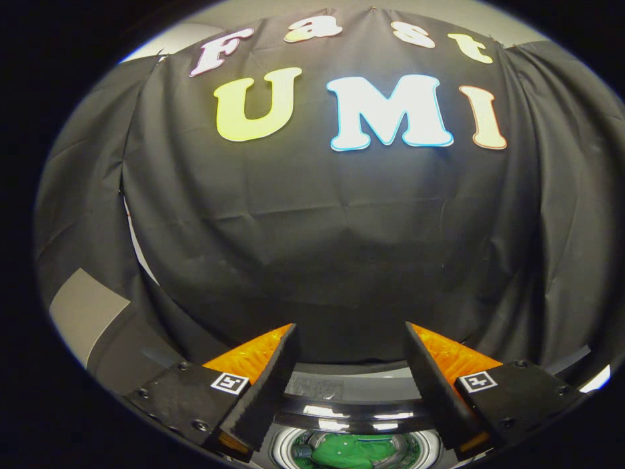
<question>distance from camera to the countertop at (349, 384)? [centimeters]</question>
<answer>25.3 centimeters</answer>
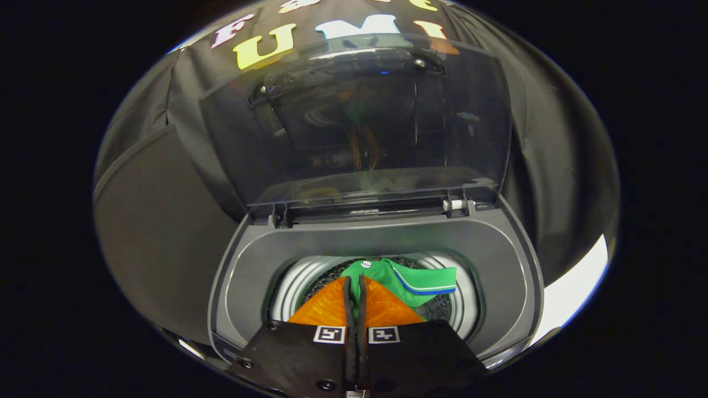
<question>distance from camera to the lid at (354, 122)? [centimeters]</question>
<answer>15.2 centimeters</answer>
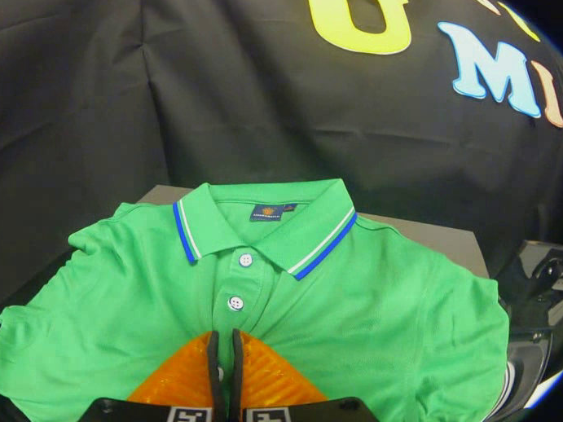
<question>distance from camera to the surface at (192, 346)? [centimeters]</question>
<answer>11.1 centimeters</answer>
